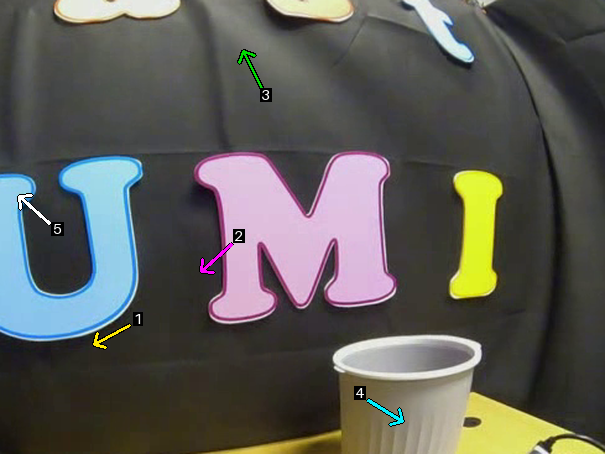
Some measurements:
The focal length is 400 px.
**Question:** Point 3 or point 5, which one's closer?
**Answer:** Point 5

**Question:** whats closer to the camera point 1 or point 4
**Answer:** Point 4

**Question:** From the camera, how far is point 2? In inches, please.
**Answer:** 21.7 inches

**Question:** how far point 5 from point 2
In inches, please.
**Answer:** 11.5 inches

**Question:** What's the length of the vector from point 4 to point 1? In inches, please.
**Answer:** 17.4 inches

